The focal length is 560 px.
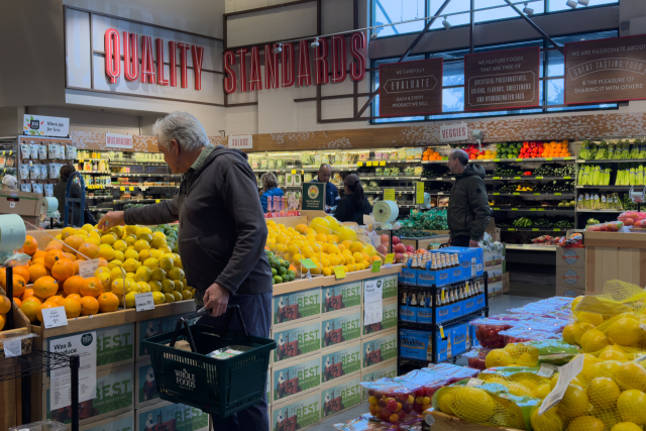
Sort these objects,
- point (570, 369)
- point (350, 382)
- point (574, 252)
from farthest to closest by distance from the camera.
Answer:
point (574, 252), point (350, 382), point (570, 369)

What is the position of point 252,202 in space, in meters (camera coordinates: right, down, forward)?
(-0.30, -0.06, 2.40)

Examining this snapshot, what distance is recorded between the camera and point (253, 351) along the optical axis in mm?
2164

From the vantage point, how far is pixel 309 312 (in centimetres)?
371

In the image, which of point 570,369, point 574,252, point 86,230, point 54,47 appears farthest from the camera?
point 54,47

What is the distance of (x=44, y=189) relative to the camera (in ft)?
34.2

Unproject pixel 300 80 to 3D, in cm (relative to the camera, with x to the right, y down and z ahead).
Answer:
(-54, -322, 1333)

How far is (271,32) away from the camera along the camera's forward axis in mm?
13938

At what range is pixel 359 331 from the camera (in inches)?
162

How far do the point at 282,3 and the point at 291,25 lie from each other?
61 cm

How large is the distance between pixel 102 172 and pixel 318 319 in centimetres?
1020

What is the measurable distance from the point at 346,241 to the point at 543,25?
790cm

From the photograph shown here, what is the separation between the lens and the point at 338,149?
12539mm

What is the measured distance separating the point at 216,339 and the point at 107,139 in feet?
31.6

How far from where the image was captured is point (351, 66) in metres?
12.5

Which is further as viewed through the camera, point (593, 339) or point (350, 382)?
point (350, 382)

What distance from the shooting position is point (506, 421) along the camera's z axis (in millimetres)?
1388

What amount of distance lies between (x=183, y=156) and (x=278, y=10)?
12.2m

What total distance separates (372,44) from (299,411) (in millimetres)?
10088

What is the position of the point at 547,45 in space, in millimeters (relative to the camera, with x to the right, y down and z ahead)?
(4133, -3121, 10312)

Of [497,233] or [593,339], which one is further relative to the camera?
[497,233]

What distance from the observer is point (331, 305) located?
12.8ft

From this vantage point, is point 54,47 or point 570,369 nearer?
point 570,369
